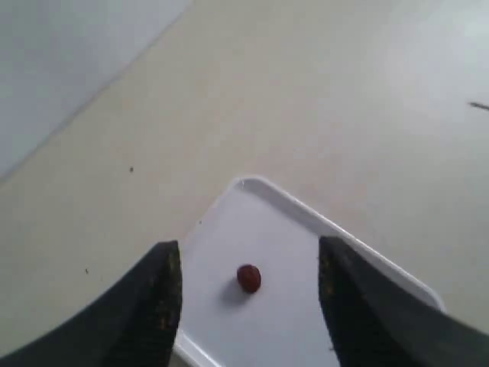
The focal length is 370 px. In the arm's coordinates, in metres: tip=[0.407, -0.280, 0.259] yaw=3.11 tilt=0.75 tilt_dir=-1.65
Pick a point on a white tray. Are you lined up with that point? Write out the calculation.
White tray: at (257, 225)
Where the gripper would land, going straight down: (231, 304)
Gap right in the image ≈ 0.027 m
Gap up in the image ≈ 0.081 m
Image right, in the arm's axes = (cos(yaw), sin(yaw)) = (cos(3.11), sin(3.11)) = (-1.000, 0.032)
Image up, in the arm's axes = (-sin(yaw), cos(yaw)) = (-0.032, -1.000)
Move = gap right × image right + gap up × image up = 0.027 × (-1.000, 0.032) + 0.081 × (-0.032, -1.000) = (-0.030, -0.080) m
Goal = tip + move = (0.407, -0.280) + (-0.030, -0.080) = (0.377, -0.360) m
Length of the move = √((-0.030)² + (-0.080)²) = 0.085 m
Lined up (within 0.02 m)? 0.085 ≥ 0.02, so no
